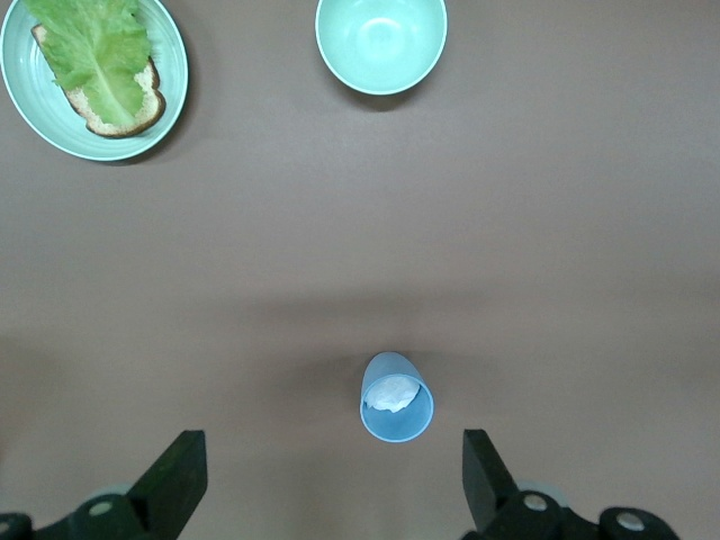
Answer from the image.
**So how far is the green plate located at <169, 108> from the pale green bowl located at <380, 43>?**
around 25.3 cm

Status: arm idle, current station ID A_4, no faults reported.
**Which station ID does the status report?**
The reported station ID is A_4.

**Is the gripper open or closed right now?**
Open

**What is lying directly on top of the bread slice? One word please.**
Lettuce

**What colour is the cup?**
Light blue

